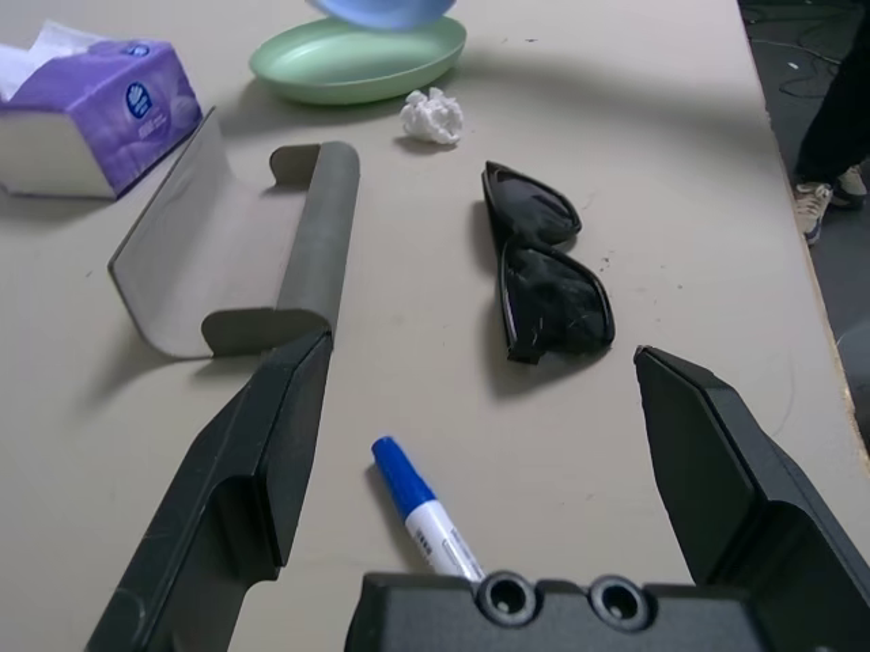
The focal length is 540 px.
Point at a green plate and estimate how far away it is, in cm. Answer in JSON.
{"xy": [324, 61], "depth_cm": 49.7}
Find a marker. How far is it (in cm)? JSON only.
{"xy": [430, 526], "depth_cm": 17.5}
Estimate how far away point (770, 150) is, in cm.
34.8
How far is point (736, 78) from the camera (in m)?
0.424
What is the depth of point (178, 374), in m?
0.249
